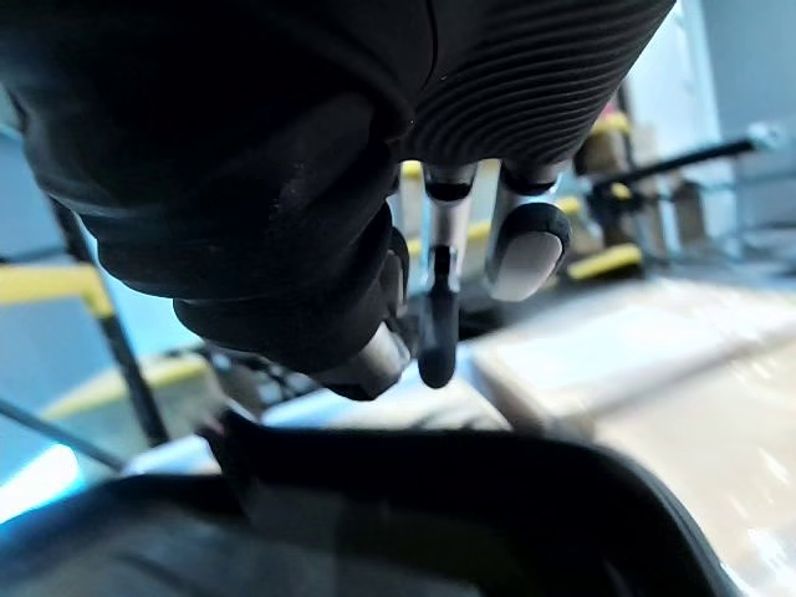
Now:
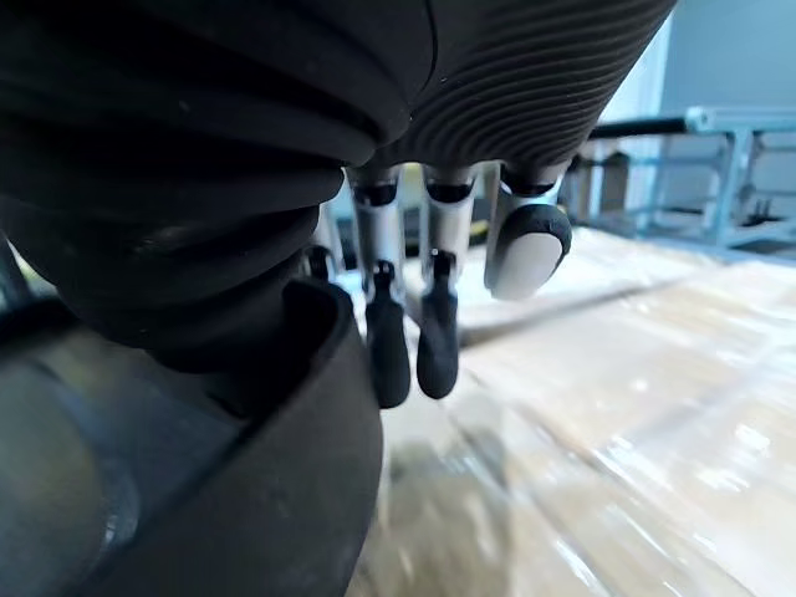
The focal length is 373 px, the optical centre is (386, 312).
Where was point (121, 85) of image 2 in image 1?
on the gripper
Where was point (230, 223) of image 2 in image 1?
on the gripper
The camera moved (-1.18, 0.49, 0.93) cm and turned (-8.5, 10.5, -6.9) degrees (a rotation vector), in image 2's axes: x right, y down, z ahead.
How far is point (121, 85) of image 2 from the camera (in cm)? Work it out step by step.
Match in image 1: it moves with the camera, so can't triangulate
Depth by eye ≈ 4.8 cm
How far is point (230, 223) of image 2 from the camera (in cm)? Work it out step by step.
Match in image 1: it moves with the camera, so can't triangulate
Depth by eye ≈ 5.4 cm
